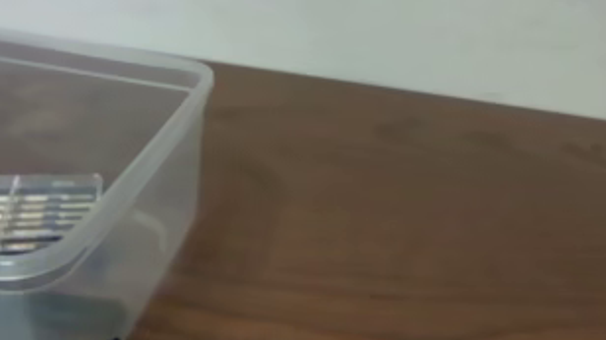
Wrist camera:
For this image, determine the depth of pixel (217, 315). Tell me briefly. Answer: The camera is 0.346 m from pixel (217, 315).
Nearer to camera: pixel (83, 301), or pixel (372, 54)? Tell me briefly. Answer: Pixel (83, 301) is closer.
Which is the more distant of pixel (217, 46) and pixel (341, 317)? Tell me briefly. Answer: Pixel (217, 46) is deeper.
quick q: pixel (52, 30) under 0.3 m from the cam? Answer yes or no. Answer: No.
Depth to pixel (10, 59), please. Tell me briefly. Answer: Its depth is about 0.370 m.
